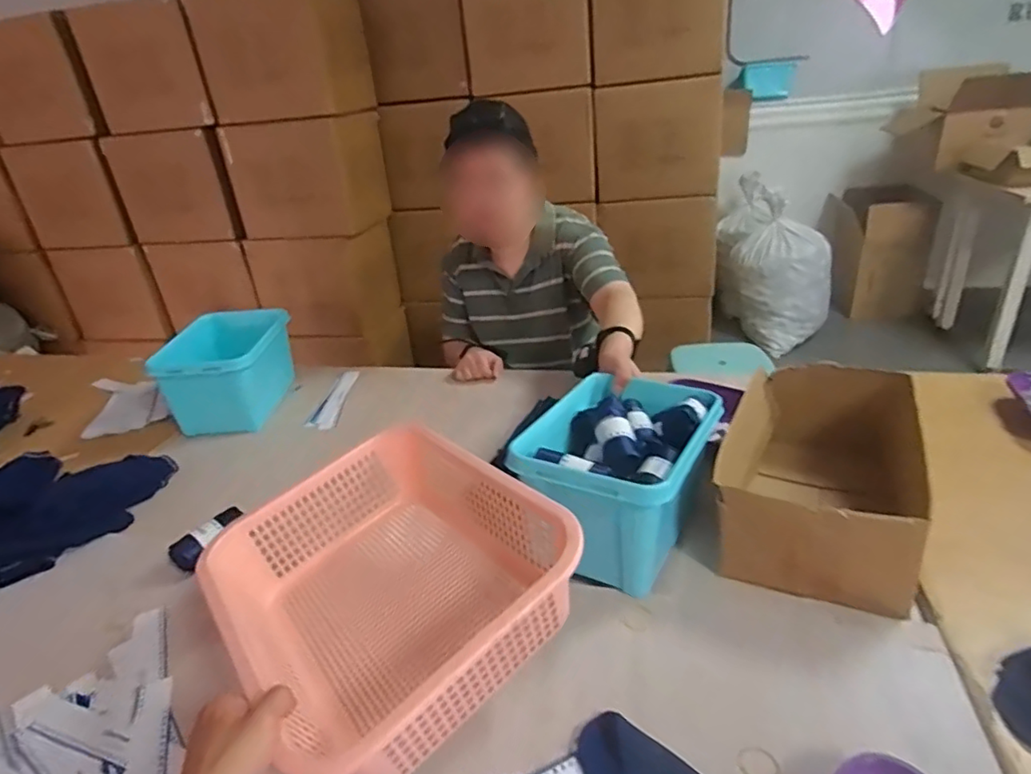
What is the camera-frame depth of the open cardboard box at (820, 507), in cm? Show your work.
Edges: (820, 364), (821, 601)
Real size across the line of sight ~ 30.9 cm
Size in the image = sqrt((821 - 820)**2 + (601 - 364)**2) = 237 px
Focal length ~ 590 px
Distance from the camera = focal length * real size / size in the image = 590 * 30.9 / 237 = 76.9 cm
